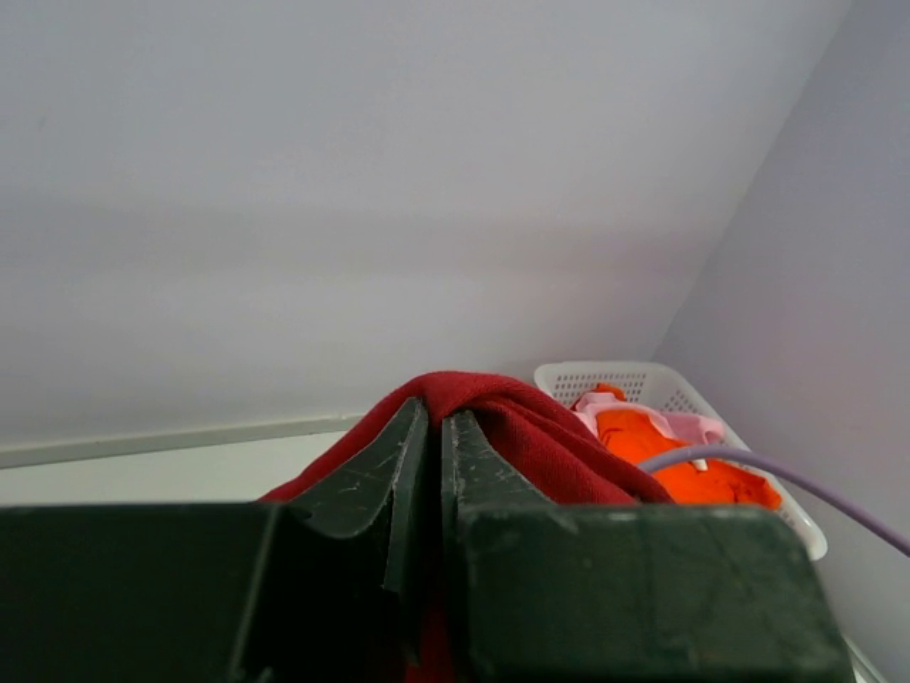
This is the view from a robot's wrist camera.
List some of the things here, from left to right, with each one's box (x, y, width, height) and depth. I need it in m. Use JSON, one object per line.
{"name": "white plastic basket", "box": [535, 361, 293, 200], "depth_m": 0.871}
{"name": "pink cloth", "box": [573, 391, 151, 54], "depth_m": 0.782}
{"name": "orange cloth", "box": [594, 384, 188, 125], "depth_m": 0.739}

